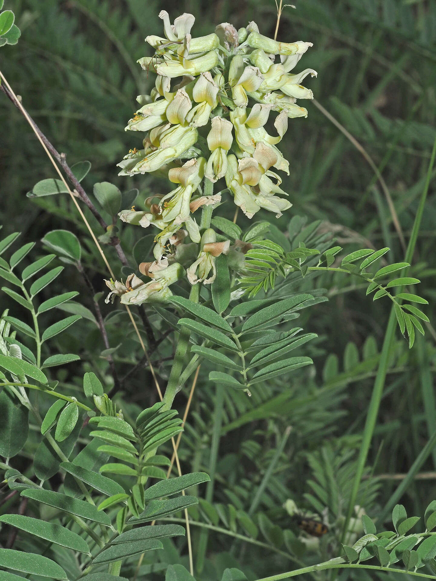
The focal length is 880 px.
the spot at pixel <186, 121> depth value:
220 mm.
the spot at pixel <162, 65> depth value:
220 mm.
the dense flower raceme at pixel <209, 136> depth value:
214 mm.
